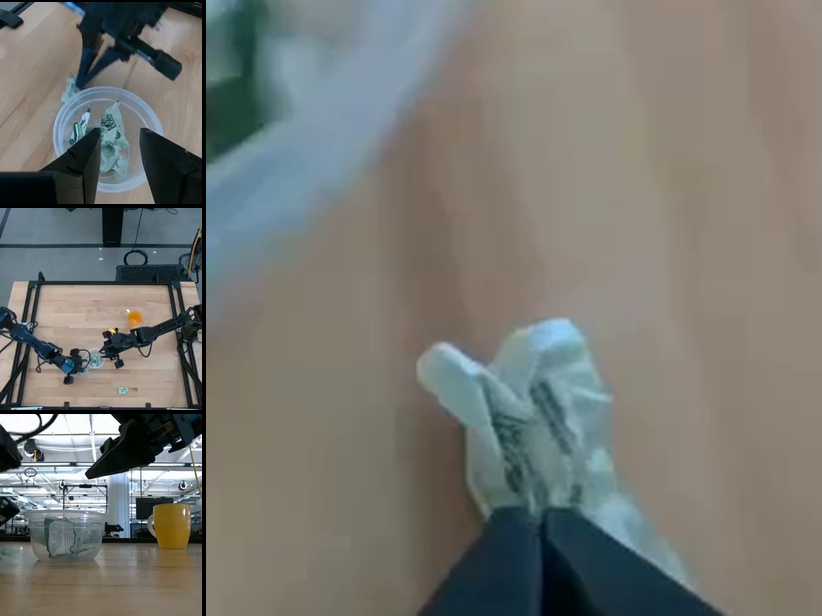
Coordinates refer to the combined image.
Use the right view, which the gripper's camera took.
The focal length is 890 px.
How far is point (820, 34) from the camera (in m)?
0.16
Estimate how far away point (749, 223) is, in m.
0.14
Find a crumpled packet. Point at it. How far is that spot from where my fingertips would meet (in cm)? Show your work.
Where the fingertips would meet: pixel (529, 537), depth ≈ 11.0 cm
Crumpled packet: pixel (527, 414), depth ≈ 11.3 cm
Forward = object depth - fingertip depth = 11.3 - 11.0 = 0.3 cm
Right of the fingertips ≈ 0.0 cm
Down from the fingertips ≈ -1.5 cm
Distance = √(forward² + right² + down²) = √(0.3² + 0.0² + (-1.5)²) = 1.5 cm
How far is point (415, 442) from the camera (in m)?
0.12
